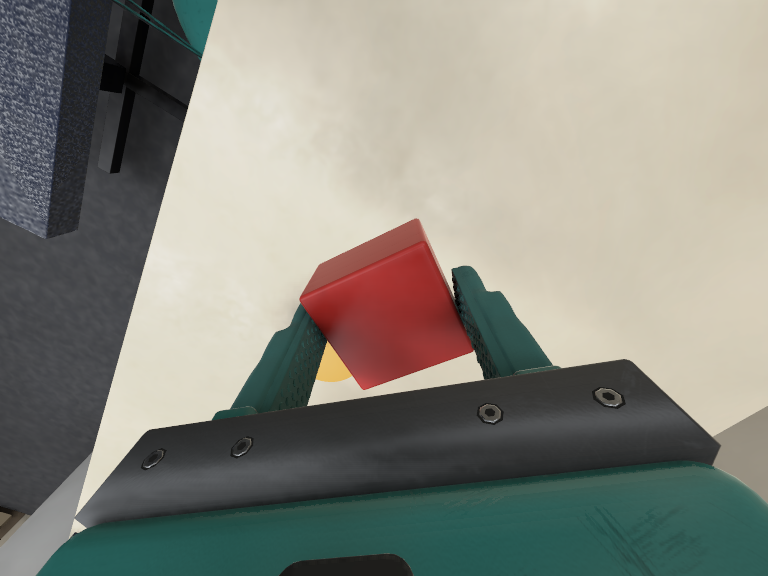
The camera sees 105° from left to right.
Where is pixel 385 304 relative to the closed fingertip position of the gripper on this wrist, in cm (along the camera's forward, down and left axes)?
(-2.6, 0.2, 0.2)

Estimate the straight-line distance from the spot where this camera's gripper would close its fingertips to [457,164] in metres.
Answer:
0.234

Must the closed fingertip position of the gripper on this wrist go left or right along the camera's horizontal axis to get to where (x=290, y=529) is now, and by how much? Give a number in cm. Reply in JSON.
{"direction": "left", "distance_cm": 1.6}

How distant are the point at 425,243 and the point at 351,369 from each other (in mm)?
71

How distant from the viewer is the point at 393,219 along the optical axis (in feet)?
1.156

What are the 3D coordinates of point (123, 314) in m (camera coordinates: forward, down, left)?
(1.323, 0.118, 1.163)

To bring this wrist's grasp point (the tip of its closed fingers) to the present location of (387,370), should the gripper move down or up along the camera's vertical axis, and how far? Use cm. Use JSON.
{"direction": "down", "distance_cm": 3.5}

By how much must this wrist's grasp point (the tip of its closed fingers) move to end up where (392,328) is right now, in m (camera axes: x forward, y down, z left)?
(-0.020, 0.013, -0.001)

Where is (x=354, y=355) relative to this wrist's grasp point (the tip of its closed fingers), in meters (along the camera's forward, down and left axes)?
(-0.013, 0.027, 0.016)

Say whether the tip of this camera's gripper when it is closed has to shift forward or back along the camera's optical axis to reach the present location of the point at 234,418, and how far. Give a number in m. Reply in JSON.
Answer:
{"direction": "back", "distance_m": 0.083}

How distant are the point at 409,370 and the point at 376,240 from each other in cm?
6.5

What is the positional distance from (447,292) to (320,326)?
0.190 ft

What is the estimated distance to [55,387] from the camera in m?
1.544

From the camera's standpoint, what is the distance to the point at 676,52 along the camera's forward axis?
0.275 m

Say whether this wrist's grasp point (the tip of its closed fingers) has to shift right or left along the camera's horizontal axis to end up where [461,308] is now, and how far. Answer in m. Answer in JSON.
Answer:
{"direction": "right", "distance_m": 0.031}

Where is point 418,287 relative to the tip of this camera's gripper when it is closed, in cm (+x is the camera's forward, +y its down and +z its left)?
(-3.0, -0.5, -1.2)

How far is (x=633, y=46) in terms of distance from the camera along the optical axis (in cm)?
27.4

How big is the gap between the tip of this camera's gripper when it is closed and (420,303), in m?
0.030

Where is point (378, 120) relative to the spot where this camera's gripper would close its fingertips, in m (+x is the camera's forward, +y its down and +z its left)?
(0.154, -0.178, 0.008)

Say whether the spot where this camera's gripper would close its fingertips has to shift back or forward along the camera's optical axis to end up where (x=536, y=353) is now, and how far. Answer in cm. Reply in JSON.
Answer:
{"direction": "back", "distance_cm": 7.0}
